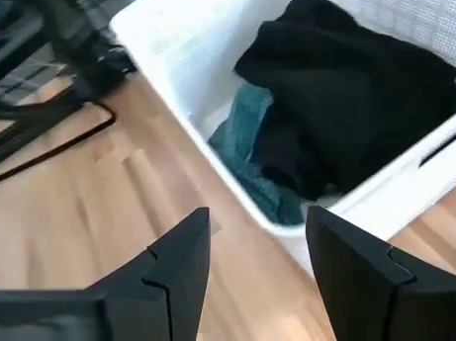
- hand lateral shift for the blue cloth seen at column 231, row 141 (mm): 13 to the left
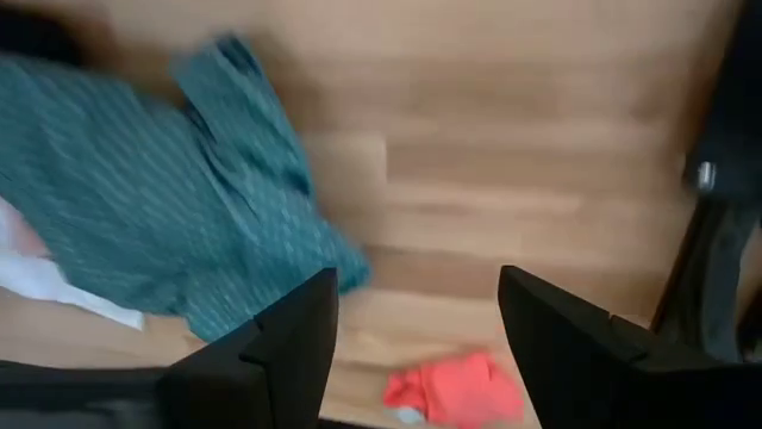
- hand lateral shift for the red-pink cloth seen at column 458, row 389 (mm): 52 to the right
